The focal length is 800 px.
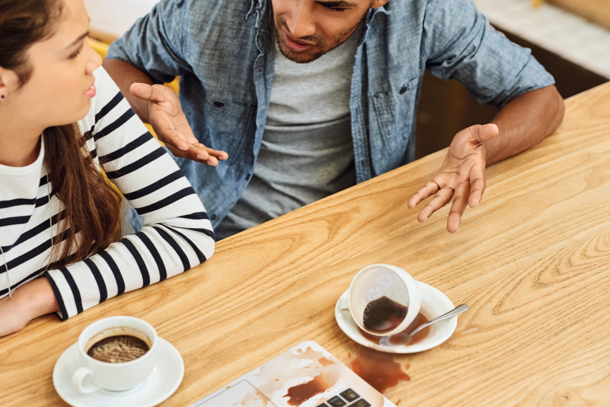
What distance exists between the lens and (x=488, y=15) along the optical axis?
4.15 metres

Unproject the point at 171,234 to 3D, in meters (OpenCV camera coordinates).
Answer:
(-0.21, 0.05, 1.23)

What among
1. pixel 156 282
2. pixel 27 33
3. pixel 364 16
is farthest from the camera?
pixel 364 16

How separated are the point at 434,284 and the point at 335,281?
15cm

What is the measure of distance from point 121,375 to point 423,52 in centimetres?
96

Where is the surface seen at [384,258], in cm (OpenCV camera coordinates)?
(12, 9, 126)

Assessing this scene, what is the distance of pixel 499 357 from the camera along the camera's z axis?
1086 millimetres

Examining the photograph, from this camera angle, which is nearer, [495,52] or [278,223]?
[278,223]

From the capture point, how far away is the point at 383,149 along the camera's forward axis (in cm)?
169

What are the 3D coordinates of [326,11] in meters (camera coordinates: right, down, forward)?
(0.04, -0.34, 1.43)

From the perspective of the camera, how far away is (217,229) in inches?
70.3

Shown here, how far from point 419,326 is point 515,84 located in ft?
2.32

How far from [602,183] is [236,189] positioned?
73 cm

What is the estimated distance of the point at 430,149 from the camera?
3225 mm

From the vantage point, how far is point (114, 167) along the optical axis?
51.1 inches

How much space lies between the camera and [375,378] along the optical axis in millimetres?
1054

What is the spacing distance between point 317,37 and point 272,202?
0.42 meters

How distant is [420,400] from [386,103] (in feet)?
2.51

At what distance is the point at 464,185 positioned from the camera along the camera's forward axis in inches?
52.6

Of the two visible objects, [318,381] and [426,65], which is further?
[426,65]

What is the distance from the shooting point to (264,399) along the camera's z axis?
101cm

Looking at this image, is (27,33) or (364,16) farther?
(364,16)

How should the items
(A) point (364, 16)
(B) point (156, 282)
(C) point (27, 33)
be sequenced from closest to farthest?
1. (C) point (27, 33)
2. (B) point (156, 282)
3. (A) point (364, 16)
